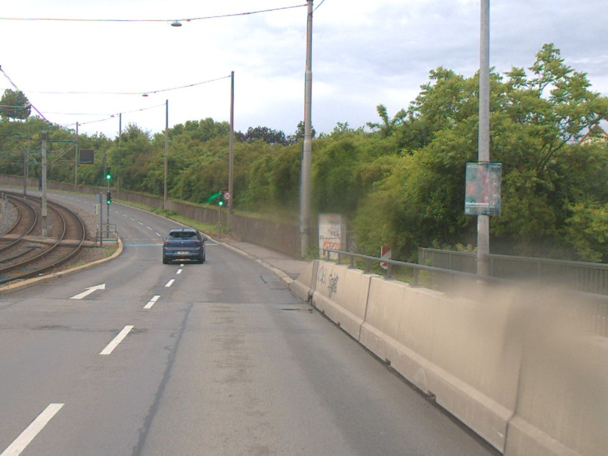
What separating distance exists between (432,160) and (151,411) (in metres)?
17.5

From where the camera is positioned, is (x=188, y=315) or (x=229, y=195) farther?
(x=229, y=195)

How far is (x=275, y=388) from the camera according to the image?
8.23 m

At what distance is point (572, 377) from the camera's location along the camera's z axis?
524 centimetres

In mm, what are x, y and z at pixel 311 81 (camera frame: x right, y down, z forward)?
(307, -6304, 38043)

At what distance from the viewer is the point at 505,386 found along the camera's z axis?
640 centimetres

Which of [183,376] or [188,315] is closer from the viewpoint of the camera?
[183,376]

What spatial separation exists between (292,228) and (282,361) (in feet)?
105

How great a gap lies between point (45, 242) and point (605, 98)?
3889cm

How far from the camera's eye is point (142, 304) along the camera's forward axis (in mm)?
16806

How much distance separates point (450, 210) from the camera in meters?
24.6

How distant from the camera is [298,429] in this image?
6600 millimetres

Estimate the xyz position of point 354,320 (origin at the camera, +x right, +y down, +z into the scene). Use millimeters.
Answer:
(757, 1345, 12891)

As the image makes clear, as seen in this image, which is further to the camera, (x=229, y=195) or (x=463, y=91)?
(x=229, y=195)

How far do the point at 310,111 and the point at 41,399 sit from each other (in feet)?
103

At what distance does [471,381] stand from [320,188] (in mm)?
34072

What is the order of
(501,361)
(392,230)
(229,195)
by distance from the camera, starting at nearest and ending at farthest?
1. (501,361)
2. (392,230)
3. (229,195)

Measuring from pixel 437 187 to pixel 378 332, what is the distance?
554 inches

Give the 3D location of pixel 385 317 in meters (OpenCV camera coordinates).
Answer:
(1.04, 1.09, 10.84)

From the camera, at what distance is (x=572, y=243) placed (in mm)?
24272

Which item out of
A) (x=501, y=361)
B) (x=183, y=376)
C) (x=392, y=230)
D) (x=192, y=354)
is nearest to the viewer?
(x=501, y=361)

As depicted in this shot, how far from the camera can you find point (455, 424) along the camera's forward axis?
276 inches

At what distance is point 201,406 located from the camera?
23.7ft
